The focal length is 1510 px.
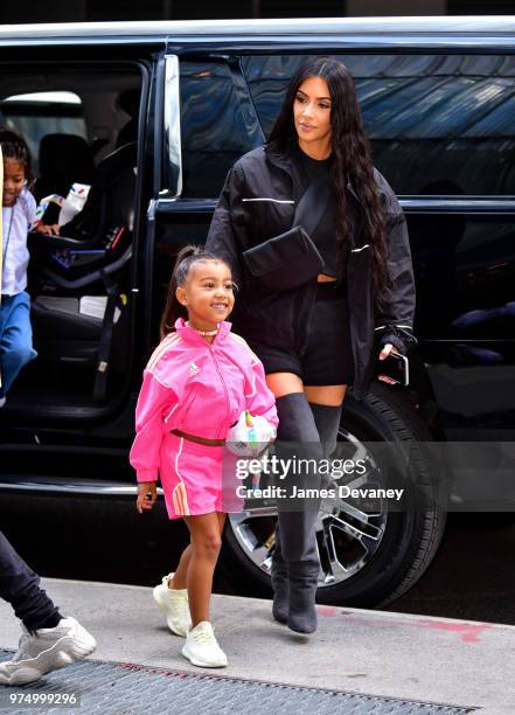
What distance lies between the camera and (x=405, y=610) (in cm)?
563

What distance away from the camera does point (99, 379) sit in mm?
5707

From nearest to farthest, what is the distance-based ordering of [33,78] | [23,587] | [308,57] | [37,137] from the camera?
[23,587] → [308,57] → [33,78] → [37,137]

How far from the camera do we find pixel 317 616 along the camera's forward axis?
16.3 ft

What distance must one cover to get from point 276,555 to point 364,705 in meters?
0.95

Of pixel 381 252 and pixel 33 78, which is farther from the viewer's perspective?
pixel 33 78

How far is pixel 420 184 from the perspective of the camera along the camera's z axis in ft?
16.8

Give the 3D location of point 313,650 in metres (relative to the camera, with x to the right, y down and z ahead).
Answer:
(0.17, 0.90, 4.66)

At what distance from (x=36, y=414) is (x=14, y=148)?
1.08m

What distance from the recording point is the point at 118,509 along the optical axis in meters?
7.22

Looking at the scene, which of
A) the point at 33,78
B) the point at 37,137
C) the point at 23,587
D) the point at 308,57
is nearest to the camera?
the point at 23,587

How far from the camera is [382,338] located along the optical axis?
4711 mm

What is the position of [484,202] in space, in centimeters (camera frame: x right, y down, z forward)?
(76, -52, 504)

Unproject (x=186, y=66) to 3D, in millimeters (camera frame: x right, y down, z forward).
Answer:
(-253, -1036, 5371)

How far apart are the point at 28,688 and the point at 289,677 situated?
75cm

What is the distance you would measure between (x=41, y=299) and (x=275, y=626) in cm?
211

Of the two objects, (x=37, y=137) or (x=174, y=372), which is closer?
(x=174, y=372)

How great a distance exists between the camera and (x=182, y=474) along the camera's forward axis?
4434 millimetres

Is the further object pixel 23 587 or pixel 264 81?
pixel 264 81

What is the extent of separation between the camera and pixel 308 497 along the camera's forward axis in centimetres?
474

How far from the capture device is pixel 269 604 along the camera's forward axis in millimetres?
5113

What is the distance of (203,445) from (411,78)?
1562 millimetres

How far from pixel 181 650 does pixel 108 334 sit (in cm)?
160
